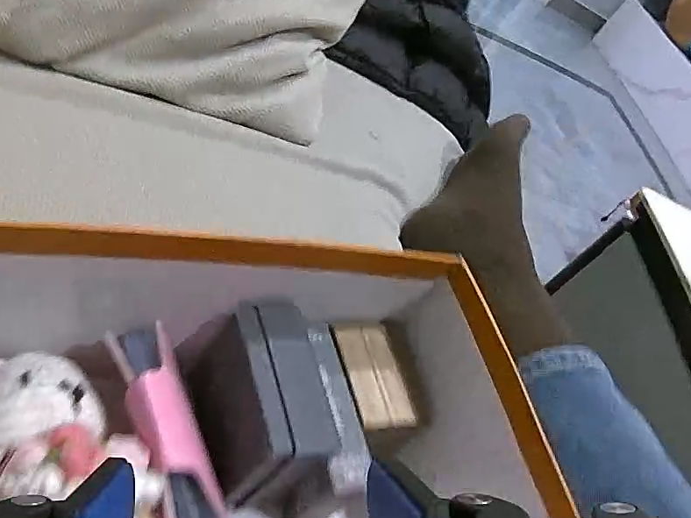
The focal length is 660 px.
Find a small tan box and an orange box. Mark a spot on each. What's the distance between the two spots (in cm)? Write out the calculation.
Small tan box: at (380, 376), depth ≈ 32.0 cm
Orange box: at (112, 242), depth ≈ 23.3 cm
Difference in the image plane ≈ 12.6 cm
Depth difference = 32.0 - 23.3 = 8.7 cm
Total distance = sqrt(difference in the image plane^2 + depth difference^2) = sqrt(12.6^2 + 8.7^2) = 15.3 cm
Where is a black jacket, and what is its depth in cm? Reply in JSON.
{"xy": [428, 12], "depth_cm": 58.1}
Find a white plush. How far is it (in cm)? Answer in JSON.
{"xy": [38, 402], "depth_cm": 23.8}
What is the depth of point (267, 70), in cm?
44.1
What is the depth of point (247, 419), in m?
0.27
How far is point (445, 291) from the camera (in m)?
0.32
